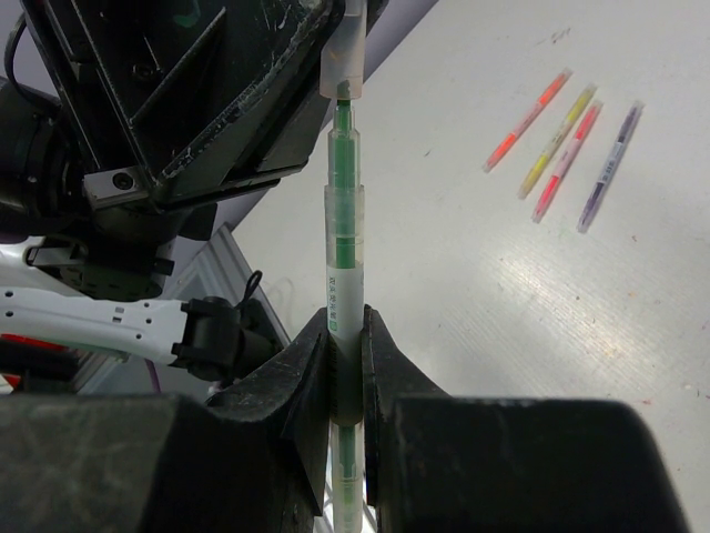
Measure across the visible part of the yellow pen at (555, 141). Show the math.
True size ≈ 15.4 cm
Endpoints: (519, 197), (593, 85)
Size in the image = √((593 − 519)² + (197 − 85)²) = 134 px
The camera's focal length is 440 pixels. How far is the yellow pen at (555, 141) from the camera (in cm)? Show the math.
Depth = focal length × true size ÷ size in the image = 440 × 15.4 ÷ 134 = 50.6 cm
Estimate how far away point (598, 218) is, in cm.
43.2
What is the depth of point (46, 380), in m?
0.773
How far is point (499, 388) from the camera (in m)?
0.422
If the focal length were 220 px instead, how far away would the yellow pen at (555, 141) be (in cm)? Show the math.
Depth = focal length × true size ÷ size in the image = 220 × 15.4 ÷ 134 = 25.3 cm
